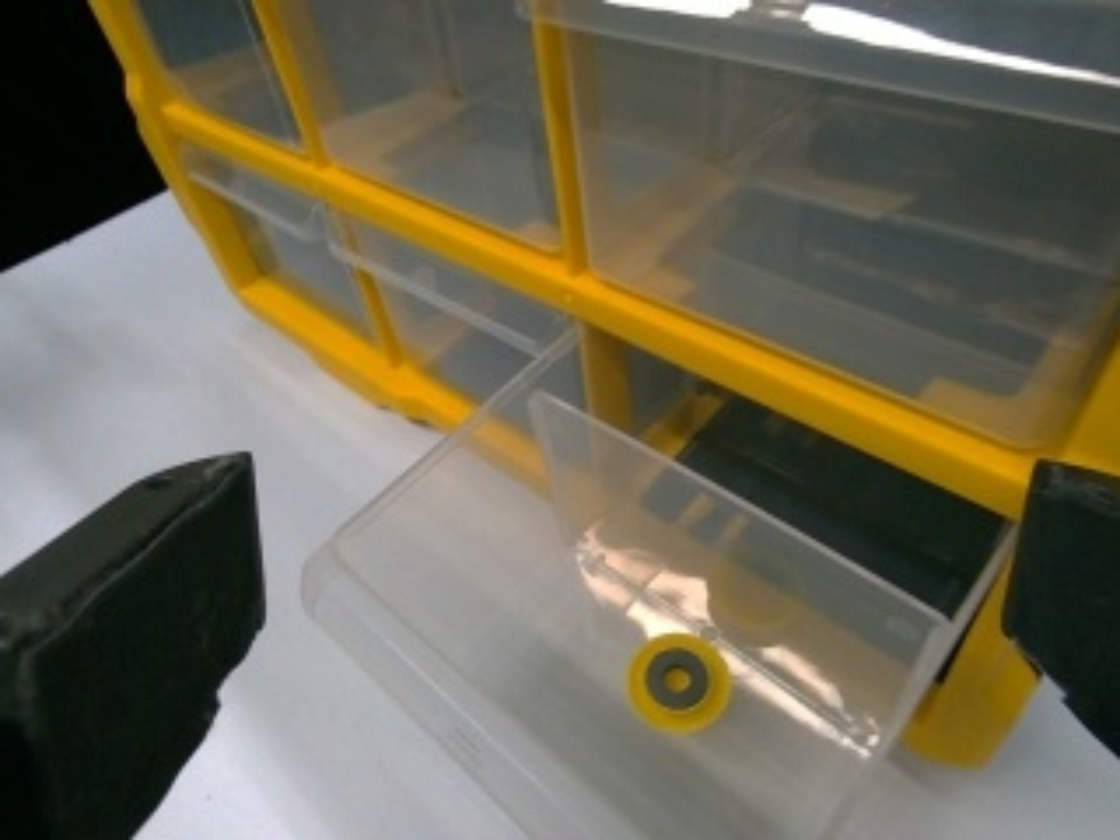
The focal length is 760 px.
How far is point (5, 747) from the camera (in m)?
0.055
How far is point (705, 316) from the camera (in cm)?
18.2
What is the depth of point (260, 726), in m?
0.255
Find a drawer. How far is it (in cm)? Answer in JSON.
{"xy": [652, 593], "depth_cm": 25.5}
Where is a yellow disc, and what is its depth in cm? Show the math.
Pixel: (677, 670)
Edge pixels: (628, 682), (729, 682)
Span in pixels = 729 - 628 = 101 px
Actual span ~ 2.8 cm
Distance from the camera = focal length * actual span / span in pixels = 760 * 2.8 / 101 = 21.1 cm
